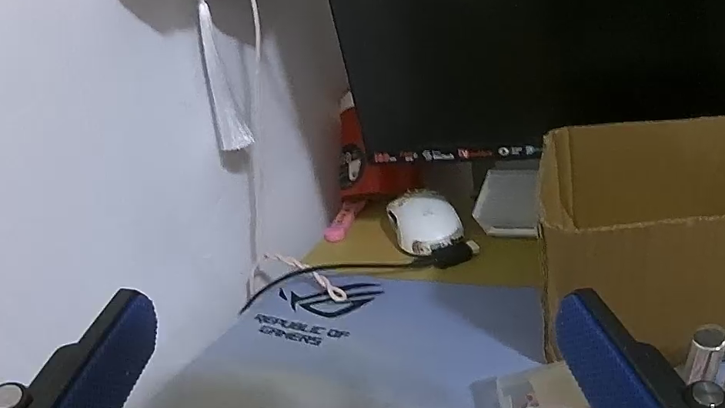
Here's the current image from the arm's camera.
<question>Camera distance of the cardboard box located at column 690, row 222?
(A) 18.7 cm
(B) 29.9 cm</question>
<answer>A</answer>
<question>3 cm wide hole, the white mouse located at column 425, row 219 pass or not
(A) Yes
(B) No</question>
<answer>B</answer>
<question>What distance separates the white mouse located at column 425, row 219 from the cardboard box located at column 690, row 222?
(A) 27.8 cm
(B) 6.2 cm
(C) 13.1 cm</question>
<answer>A</answer>
